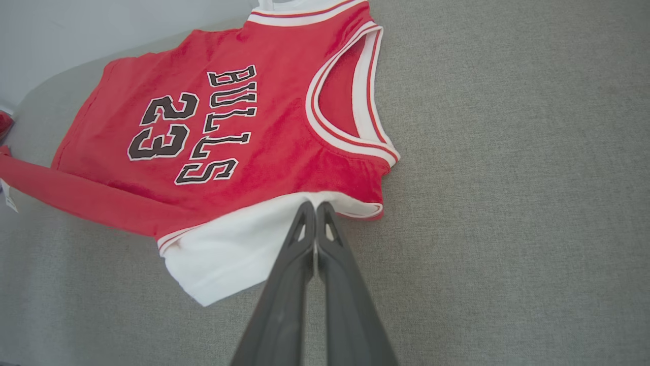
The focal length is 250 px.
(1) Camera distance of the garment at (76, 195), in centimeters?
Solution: ~23.9 cm.
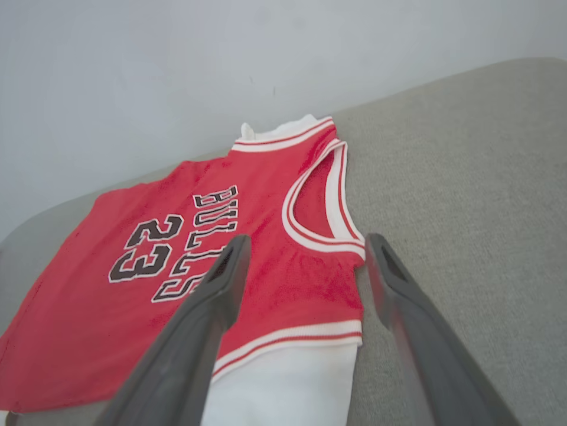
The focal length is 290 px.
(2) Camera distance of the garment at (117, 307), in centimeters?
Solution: ~31.1 cm.
